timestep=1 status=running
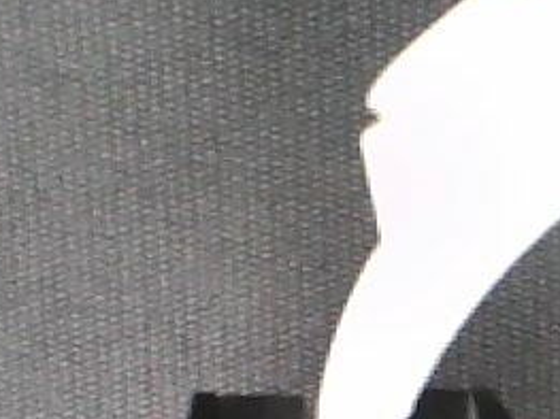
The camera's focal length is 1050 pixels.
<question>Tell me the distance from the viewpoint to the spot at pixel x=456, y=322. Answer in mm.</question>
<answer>103</answer>
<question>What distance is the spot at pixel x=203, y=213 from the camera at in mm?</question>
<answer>191</answer>
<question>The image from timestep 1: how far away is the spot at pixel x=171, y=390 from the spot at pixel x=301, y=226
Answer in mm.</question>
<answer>39</answer>
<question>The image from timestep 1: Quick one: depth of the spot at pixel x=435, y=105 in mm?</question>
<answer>133</answer>
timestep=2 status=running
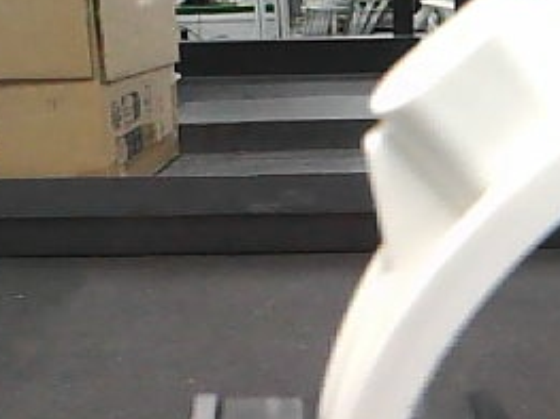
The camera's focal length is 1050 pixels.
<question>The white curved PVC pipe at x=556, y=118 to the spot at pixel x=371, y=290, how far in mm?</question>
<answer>22</answer>
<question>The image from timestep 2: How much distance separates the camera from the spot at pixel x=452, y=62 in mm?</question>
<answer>87</answer>
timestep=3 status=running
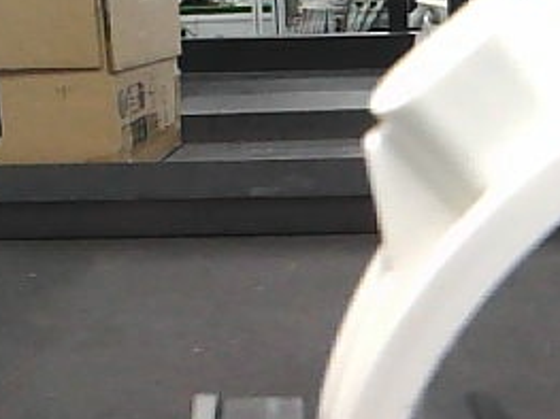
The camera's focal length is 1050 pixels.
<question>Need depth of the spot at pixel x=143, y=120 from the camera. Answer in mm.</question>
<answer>1054</answer>
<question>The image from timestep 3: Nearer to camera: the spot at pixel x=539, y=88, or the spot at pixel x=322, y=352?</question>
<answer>spot at pixel x=539, y=88</answer>
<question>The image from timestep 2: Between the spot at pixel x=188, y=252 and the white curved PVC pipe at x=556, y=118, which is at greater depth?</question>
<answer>spot at pixel x=188, y=252</answer>
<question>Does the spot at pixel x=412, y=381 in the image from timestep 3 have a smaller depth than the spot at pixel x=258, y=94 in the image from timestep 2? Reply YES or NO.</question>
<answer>YES.</answer>
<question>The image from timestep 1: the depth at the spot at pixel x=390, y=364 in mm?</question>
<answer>106</answer>
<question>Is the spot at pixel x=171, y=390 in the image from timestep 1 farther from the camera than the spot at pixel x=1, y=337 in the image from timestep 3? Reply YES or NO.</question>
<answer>NO.</answer>
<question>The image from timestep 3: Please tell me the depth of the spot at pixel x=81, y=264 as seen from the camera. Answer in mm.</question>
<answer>950</answer>
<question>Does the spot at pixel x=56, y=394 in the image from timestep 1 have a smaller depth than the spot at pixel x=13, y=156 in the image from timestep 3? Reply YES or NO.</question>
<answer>YES.</answer>
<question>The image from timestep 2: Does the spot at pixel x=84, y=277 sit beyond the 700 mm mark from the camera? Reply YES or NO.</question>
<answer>YES.</answer>
